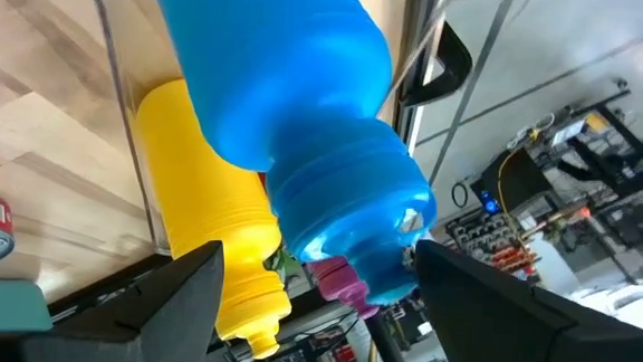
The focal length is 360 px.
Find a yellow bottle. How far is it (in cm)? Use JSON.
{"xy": [212, 199], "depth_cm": 21.6}
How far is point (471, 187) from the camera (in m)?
3.989
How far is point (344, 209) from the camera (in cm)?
9.2
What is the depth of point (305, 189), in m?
0.098
